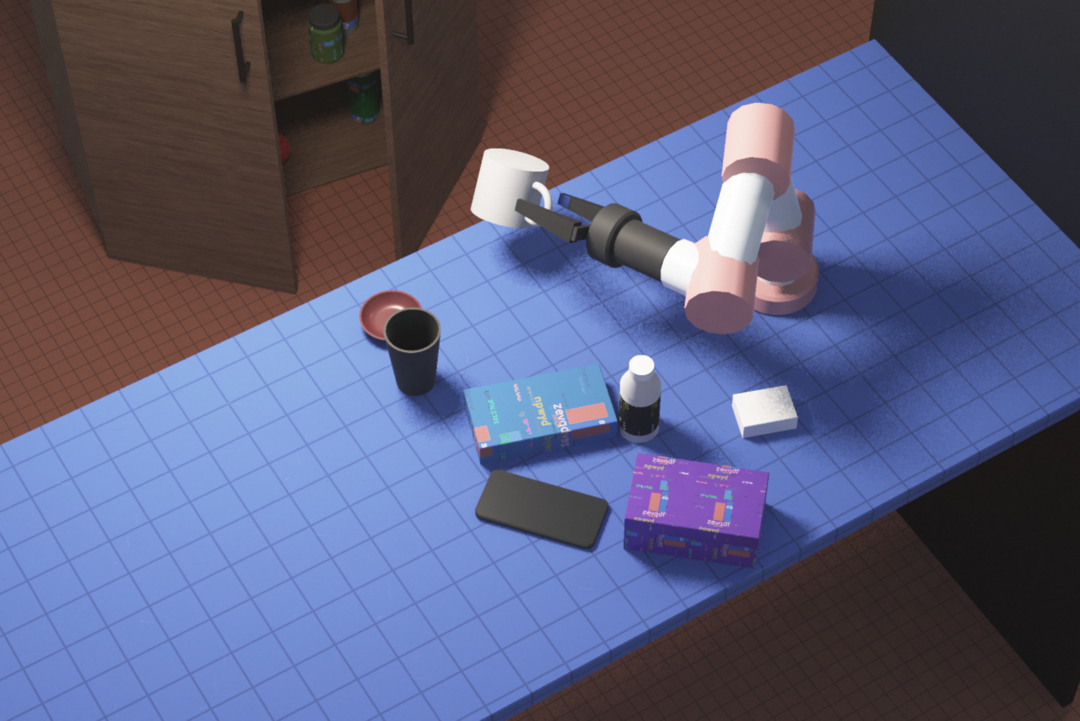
[INFO] the box seen at x=764, y=411 depth (from camera): 307 centimetres
[INFO] estimated depth of the surface at x=581, y=384: 309 centimetres
[INFO] the cup seen at x=413, y=349 depth value: 313 centimetres
[INFO] nearest pick (the surface at x=553, y=168, the bottle seen at x=639, y=401): the bottle seen at x=639, y=401
[INFO] deeper object, the mug seen at x=509, y=187 vs the surface at x=325, y=65: the surface at x=325, y=65
[INFO] spatial distance the cup seen at x=413, y=349 to the bottle seen at x=639, y=401: 31 centimetres
[INFO] viewer distance to the surface at x=788, y=393: 309 centimetres
